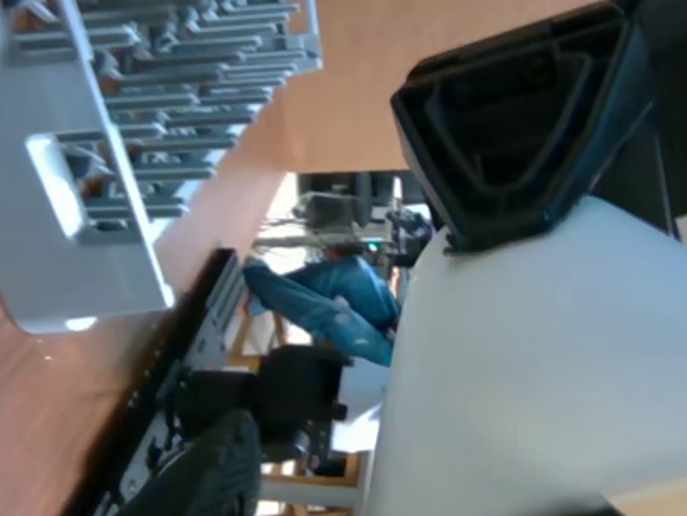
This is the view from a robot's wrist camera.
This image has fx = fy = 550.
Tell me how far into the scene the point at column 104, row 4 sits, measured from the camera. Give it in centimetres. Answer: ~40.5 cm
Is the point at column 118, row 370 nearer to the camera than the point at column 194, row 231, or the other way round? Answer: the point at column 118, row 370
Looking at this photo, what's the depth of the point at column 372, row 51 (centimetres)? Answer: ~83.5 cm
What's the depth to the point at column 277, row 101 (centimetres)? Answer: ~86.8 cm
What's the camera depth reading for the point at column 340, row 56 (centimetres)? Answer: ~84.5 cm
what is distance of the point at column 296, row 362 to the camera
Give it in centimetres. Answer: ~45.1 cm
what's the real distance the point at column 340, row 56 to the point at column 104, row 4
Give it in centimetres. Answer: ~48.9 cm
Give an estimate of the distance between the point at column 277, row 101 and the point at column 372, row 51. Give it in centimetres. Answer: ~16.8 cm
